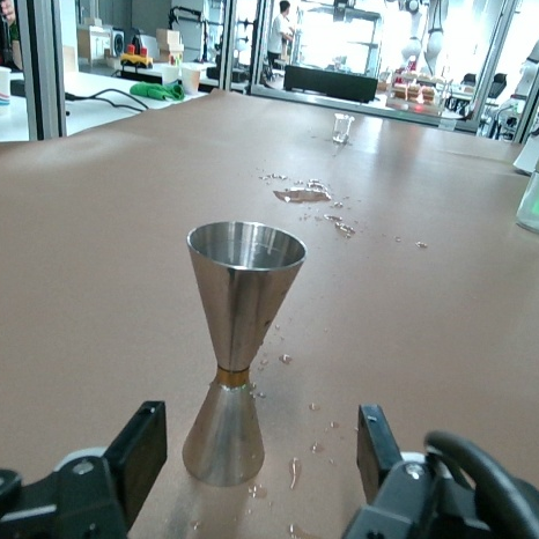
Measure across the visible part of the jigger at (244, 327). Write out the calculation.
True size: about 12.5 cm
Endpoints: (242, 483), (246, 223)
Apparent size = sqrt((246 - 242)^2 + (483 - 223)^2) = 260 px
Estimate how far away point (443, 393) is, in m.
0.295
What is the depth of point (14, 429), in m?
0.220
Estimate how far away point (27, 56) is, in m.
0.622
